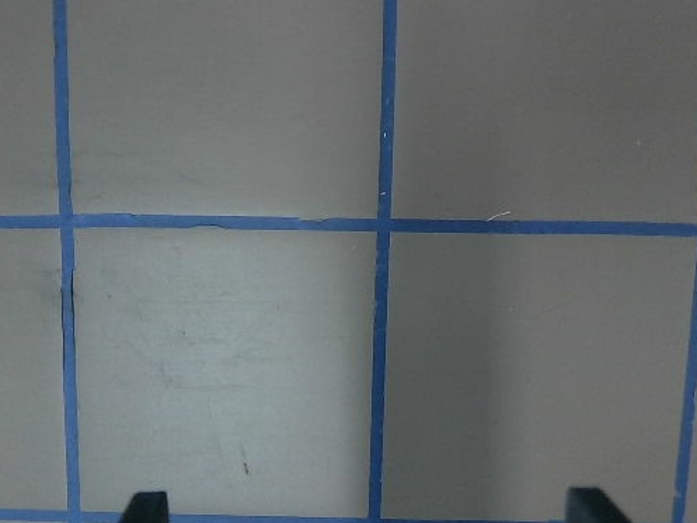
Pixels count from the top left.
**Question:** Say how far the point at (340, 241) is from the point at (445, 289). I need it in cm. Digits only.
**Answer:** 8.8

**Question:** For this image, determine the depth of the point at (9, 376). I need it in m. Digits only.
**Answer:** 0.493

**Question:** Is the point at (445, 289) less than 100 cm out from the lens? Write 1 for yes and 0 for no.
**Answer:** 1

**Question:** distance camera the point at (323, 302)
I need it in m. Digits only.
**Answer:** 0.496

